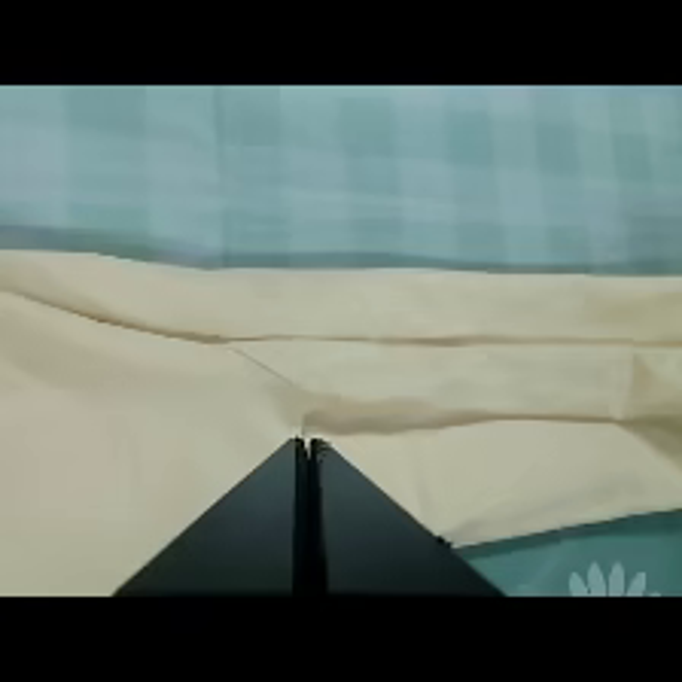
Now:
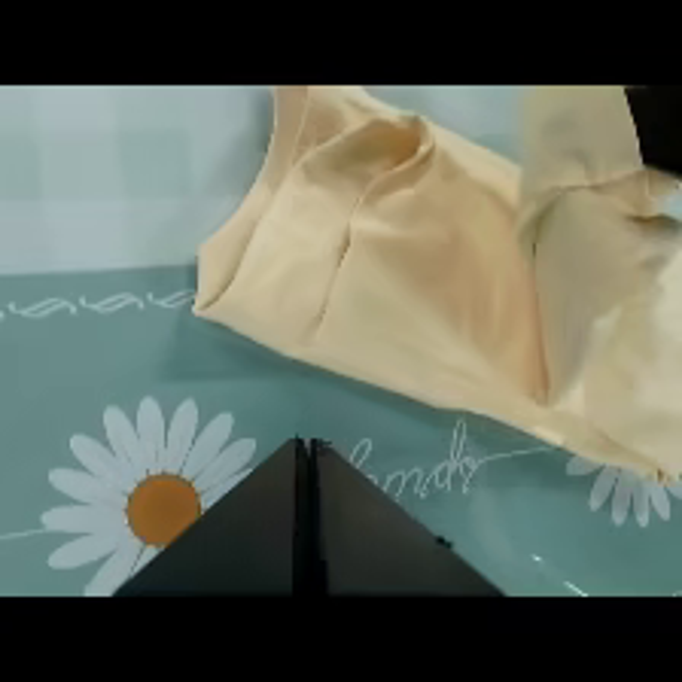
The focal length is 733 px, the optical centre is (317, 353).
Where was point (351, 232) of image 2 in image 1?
hidden
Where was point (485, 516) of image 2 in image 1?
out of view
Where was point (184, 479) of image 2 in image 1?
out of view
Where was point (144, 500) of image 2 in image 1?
out of view
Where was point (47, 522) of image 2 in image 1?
out of view
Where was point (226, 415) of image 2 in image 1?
out of view
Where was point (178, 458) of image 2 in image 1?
out of view
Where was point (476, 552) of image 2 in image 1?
out of view
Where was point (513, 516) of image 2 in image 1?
out of view
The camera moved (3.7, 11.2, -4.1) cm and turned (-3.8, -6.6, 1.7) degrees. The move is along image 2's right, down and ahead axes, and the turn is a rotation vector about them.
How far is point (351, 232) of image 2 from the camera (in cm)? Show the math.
Match in image 1: hidden, so can't triangulate
Depth by eye ≈ 42.5 cm
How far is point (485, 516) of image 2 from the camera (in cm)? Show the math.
Match in image 1: out of view, so can't triangulate
Depth by eye ≈ 44.1 cm
